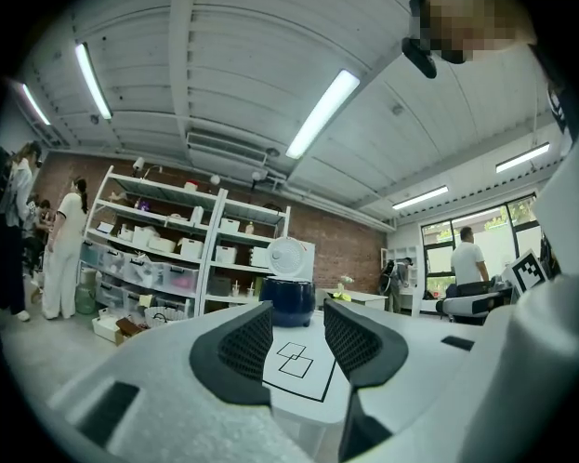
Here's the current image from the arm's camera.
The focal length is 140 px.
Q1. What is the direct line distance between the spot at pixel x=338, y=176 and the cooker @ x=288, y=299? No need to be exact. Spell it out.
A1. two hundred sixty centimetres

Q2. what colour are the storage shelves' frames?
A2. white

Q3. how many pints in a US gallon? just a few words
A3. 8 pints

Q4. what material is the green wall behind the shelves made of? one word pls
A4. Brick (it's reddish-brown, not green)

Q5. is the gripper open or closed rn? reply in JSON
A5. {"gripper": "open"}

